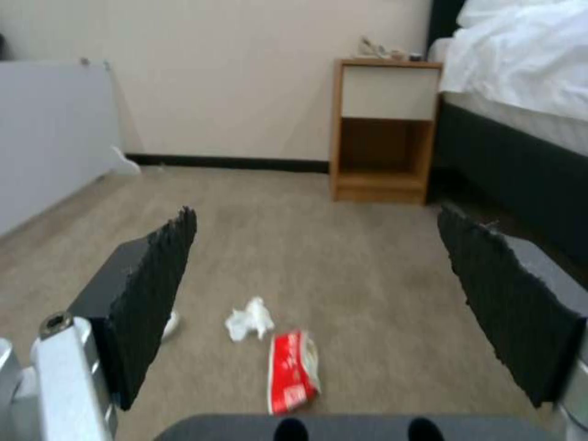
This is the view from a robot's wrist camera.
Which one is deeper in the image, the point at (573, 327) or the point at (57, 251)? the point at (57, 251)
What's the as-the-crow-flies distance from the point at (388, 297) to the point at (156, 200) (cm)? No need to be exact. 97 centimeters
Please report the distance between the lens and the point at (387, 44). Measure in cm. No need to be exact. 135 centimeters
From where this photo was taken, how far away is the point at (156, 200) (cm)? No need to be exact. 125 centimeters
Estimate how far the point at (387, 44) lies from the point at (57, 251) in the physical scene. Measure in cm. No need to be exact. 141 centimeters
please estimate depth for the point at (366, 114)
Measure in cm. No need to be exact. 117 centimeters
